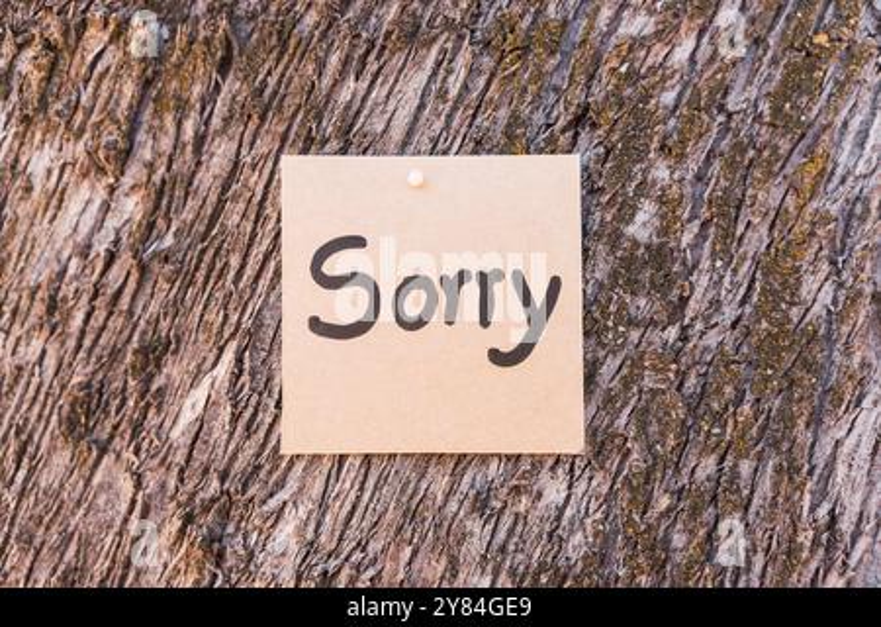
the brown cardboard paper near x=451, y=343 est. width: 100 millimetres
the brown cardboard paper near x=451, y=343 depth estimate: 511 millimetres
